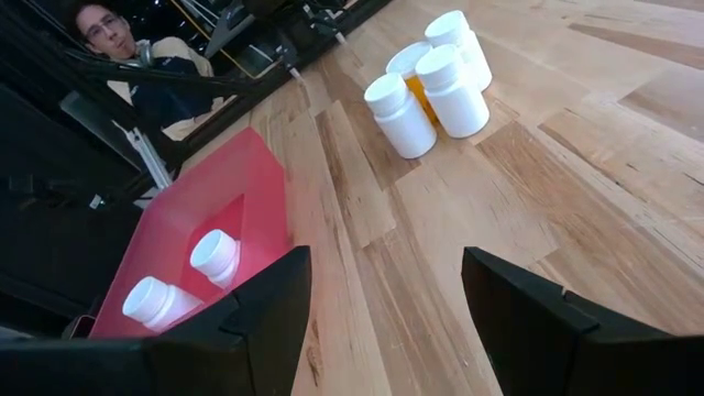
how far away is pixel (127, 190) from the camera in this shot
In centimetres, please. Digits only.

80

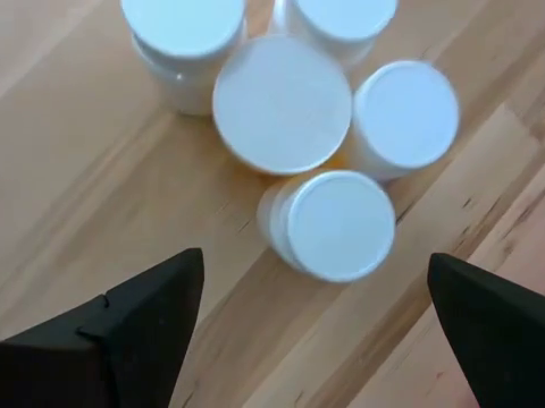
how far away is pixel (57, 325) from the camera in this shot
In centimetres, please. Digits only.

6

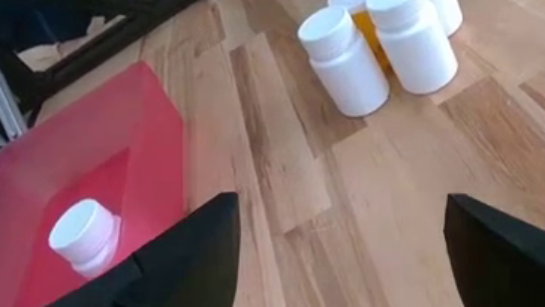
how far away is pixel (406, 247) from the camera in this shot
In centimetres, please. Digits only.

25

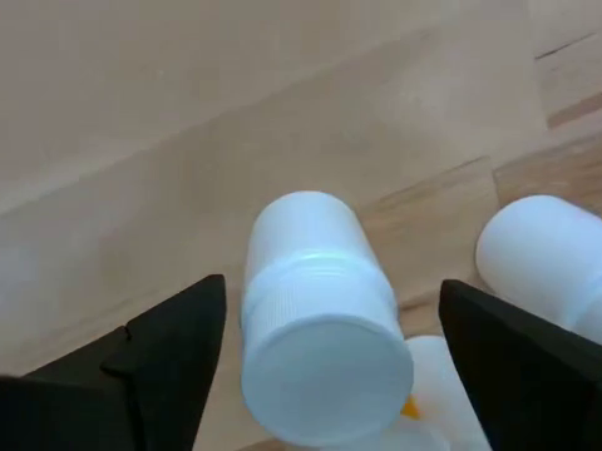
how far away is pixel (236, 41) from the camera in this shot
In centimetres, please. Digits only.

12

